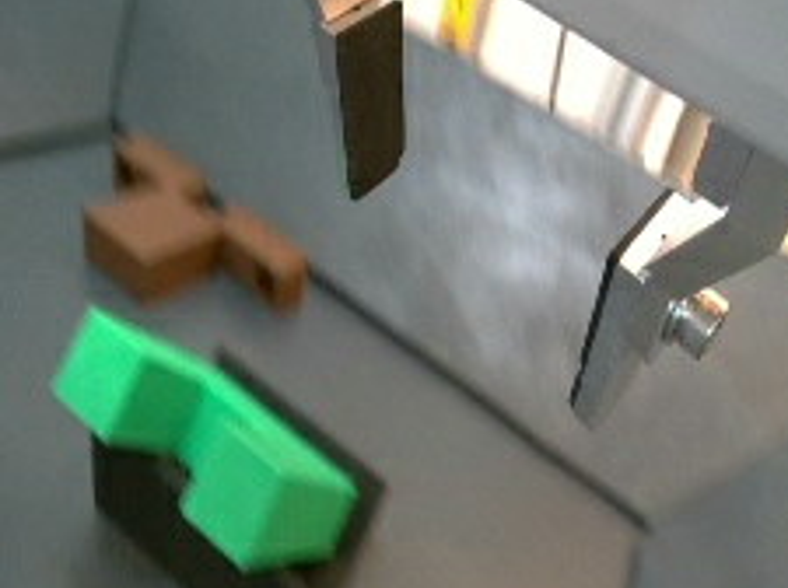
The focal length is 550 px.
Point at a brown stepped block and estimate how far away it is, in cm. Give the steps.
Location: (155, 246)
Edges: (152, 190), (152, 299)
Span in pixels = 299 - 190 = 109 px
True span ≈ 7.5 cm
Distance from the camera = focal length × true span / span in pixels = 550 × 7.5 / 109 = 37.8 cm
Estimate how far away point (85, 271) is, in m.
0.39
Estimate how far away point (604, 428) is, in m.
0.42
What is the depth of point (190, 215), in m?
0.41
